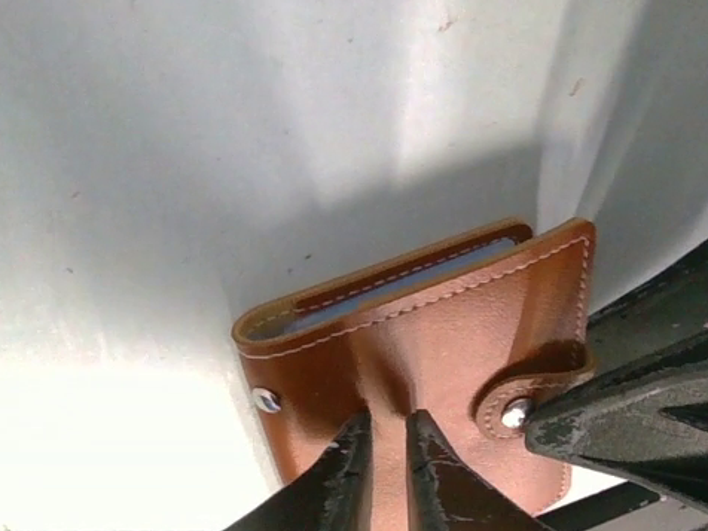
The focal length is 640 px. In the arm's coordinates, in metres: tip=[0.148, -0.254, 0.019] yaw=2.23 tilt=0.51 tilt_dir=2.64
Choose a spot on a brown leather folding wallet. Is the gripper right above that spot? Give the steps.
Brown leather folding wallet: at (442, 333)
Where the gripper would land: (361, 392)
Offset right in the image ≈ 0.016 m
Offset up in the image ≈ 0.019 m
Image right, in the arm's axes = (cos(yaw), sin(yaw)) = (cos(2.23), sin(2.23)) = (-0.612, 0.790)
Image up, in the arm's axes = (-sin(yaw), cos(yaw)) = (-0.790, -0.612)
Move = offset right × image right + offset up × image up = 0.016 × (-0.612, 0.790) + 0.019 × (-0.790, -0.612) = (-0.025, 0.001) m
New position = tip + move = (0.148, -0.254) + (-0.025, 0.001) = (0.123, -0.253) m
Distance to move = √((-0.025)² + 0.001²) = 0.025 m
Lined up (within 0.02 m)? 0.025 ≥ 0.02, so no
